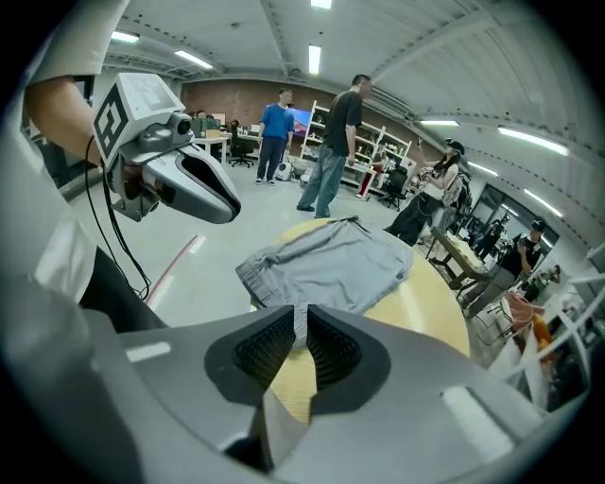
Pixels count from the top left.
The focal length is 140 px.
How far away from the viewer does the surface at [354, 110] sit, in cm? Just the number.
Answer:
108.9
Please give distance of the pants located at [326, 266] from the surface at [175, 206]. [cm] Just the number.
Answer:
27.9
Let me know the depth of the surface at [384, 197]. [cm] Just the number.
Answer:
409.7
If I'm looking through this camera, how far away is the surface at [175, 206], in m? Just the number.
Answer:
0.107
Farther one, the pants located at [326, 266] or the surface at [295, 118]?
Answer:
surface at [295, 118]
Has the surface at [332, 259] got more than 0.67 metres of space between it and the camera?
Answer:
No
